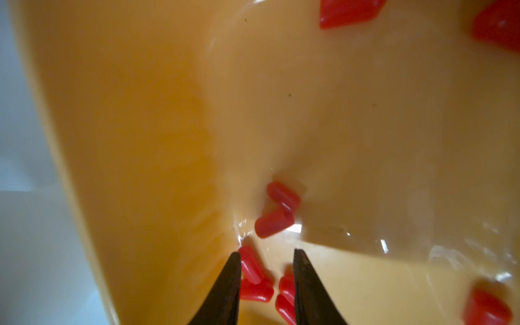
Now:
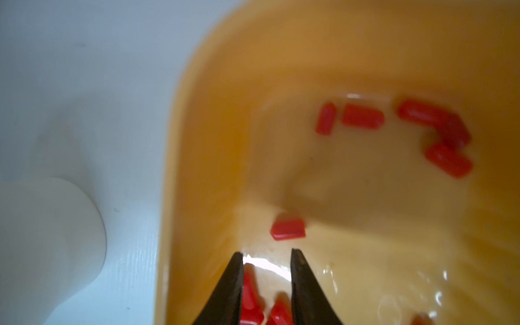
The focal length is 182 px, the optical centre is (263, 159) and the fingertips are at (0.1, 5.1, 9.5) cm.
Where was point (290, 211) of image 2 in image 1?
[285, 168]
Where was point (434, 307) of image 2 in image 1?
[505, 267]
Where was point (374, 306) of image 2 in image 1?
[420, 262]
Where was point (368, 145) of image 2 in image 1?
[368, 48]
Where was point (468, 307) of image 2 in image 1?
out of view
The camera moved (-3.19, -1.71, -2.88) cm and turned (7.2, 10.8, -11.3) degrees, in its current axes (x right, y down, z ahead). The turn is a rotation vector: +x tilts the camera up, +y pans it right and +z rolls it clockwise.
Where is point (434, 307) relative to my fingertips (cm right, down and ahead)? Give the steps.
Same point in image 1: (505, 267)
Lens distortion: small, but non-square pixels can throw off triangulation
Depth: about 11.9 cm
Right of the camera: about 11.1 cm
Down from the camera: about 9.1 cm
From the fingertips = (right, down, depth) - fingertips = (11.1, 9.1, 11.9) - (0.1, 5.1, 9.5) = (11.0, 4.0, 2.4) cm
Is that point where the fingertips would close? no
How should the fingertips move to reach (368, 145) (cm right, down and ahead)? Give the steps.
Same point in image 1: (368, 48)
Lens distortion: small
Without the rotation = (368, 48) rotated by (-7.2, -10.8, 11.3) degrees = (336, 101)
Shift in y = 101 - 145 = -44 px
Pixels from centre = 101 - 159 = -58 px
Depth = (focal length * move down - pixels from centre * move ahead) / shift = (182 * (-1.71) - (-58) * (-2.88)) / (-44) = (-311.22 - 167.04) / (-44) = -478.26 / (-44) = 10.9 cm
Right of the camera: about 6.2 cm
Down from the camera: about -0.7 cm
From the fingertips = (right, down, depth) - fingertips = (6.2, -0.7, 10.9) - (0.1, 5.1, 9.5) = (6.1, -5.8, 1.4) cm
Is that point where the fingertips would close? no
